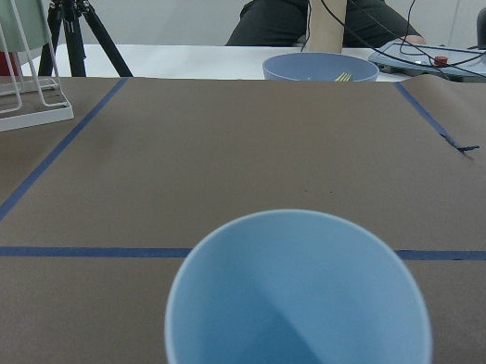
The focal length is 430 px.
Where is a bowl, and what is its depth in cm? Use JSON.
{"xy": [301, 66], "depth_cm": 79.7}
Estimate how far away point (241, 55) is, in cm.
117.2
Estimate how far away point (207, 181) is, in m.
0.38
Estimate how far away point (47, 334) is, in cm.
23.3
